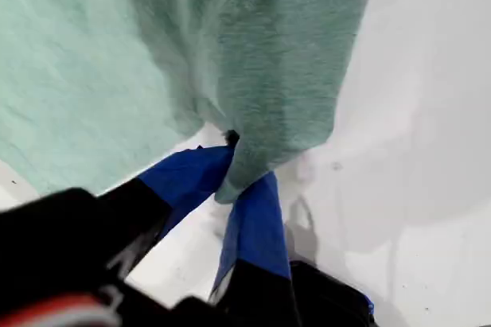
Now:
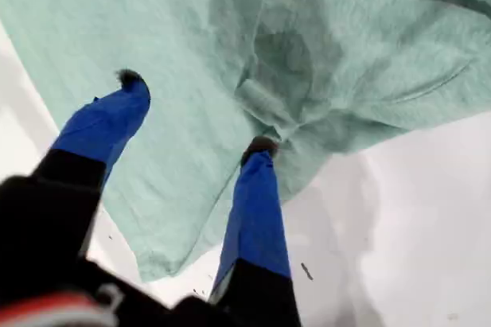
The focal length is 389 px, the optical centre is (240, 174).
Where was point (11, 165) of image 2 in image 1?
out of view
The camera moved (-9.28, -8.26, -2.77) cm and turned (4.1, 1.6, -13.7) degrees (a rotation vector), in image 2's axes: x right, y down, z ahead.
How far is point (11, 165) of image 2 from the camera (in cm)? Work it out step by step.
In image 1: out of view, so can't triangulate
Estimated depth: about 37.1 cm
